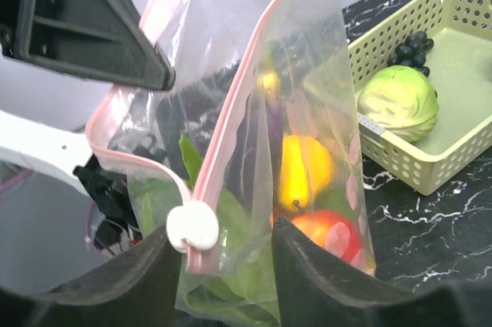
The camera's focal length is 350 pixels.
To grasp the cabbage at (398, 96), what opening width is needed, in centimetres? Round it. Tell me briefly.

The cabbage at (398, 96) has a width of 9 centimetres.

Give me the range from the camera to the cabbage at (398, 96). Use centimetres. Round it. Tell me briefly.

The z-distance from the camera to the cabbage at (398, 96) is 38 centimetres.

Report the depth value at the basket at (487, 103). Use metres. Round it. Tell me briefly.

Looking through the camera, the basket at (487, 103) is about 0.44 metres away.

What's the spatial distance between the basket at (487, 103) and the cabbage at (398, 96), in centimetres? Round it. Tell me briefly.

distance from the basket at (487, 103) to the cabbage at (398, 96) is roughly 16 centimetres

